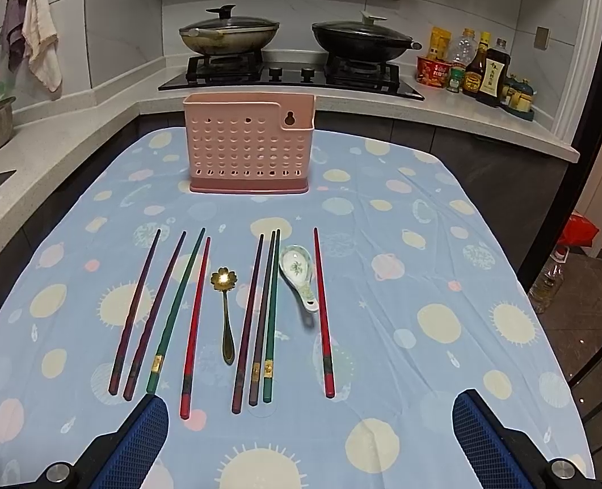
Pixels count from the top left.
How far apart are the spot at pixel (572,248) and the spot at pixel (103,467) in real space, point to point?
Answer:
Around 2599 millimeters, point to point.
Range to the spot at pixel (361,125)?
Answer:
That's 882 millimeters.
Based on this photo, what's the distance between the spot at pixel (142,123) and the spot at pixel (11,344)?
Answer:
Looks like 728 millimeters.
Let me know whether the spot at pixel (363,253) is farther from the camera than 200 millimeters. Yes or no?
Answer:
Yes
Distance of the spot at pixel (53,371) from the lens?
Answer:
Its depth is about 266 millimeters.
How far is the spot at pixel (142,123) from where the picture was taken?
Answer:
The depth is 853 millimeters.
i need the depth for the spot at pixel (103,467)
Answer:
63 millimeters from the camera.
